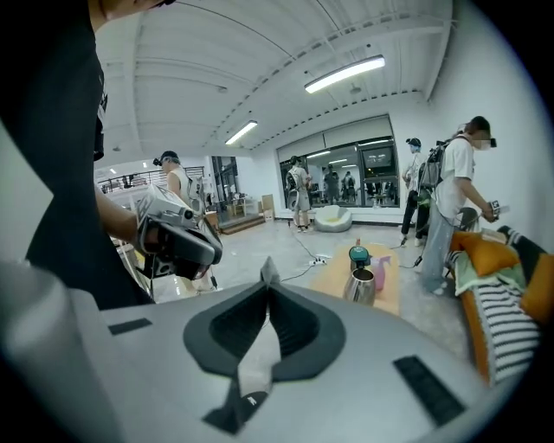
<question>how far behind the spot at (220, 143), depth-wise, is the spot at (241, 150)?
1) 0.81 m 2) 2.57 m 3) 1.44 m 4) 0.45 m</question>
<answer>1)</answer>
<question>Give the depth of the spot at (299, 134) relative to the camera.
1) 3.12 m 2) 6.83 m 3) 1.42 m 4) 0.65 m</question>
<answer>1)</answer>
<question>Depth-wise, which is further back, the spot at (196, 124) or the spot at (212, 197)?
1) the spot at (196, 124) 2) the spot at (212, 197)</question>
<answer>2)</answer>
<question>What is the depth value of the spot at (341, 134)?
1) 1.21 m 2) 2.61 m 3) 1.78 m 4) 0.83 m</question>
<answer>2)</answer>
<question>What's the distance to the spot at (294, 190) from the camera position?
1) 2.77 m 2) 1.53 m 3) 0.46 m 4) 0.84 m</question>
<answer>1)</answer>
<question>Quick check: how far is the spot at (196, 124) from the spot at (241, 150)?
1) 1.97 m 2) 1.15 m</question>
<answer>1)</answer>
